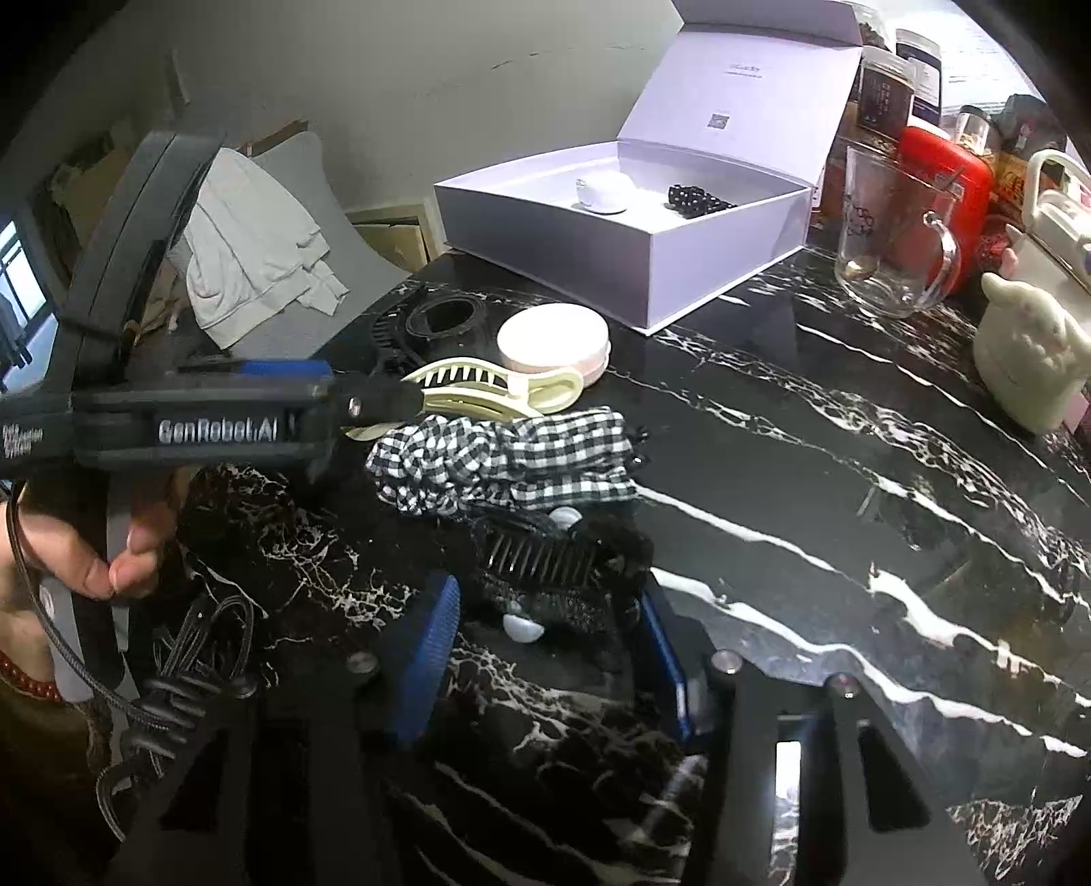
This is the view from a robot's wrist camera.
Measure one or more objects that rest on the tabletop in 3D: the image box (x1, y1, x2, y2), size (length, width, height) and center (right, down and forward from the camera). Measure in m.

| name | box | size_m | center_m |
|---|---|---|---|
| black white checkered scrunchie | [367, 408, 636, 515] | [0.089, 0.027, 0.033] | [-0.016, 0.012, 0.144] |

